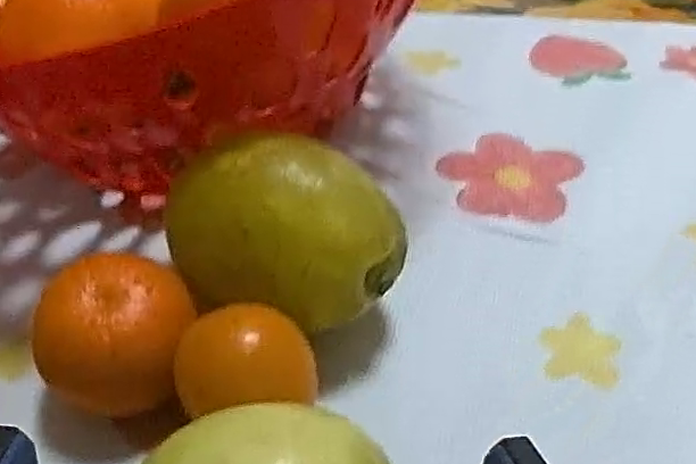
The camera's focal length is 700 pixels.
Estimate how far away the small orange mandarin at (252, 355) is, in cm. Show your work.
Actual span ≈ 3.2 cm
Endpoints: (175, 366), (311, 348)
Span in the image = √((311 - 175)² + (366 - 348)²) = 137 px
Depth = focal length × actual span / span in the image = 700 × 3.2 / 137 = 16.4 cm
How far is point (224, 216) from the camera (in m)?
0.17
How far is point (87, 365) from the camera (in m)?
0.17
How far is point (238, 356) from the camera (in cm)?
15.9
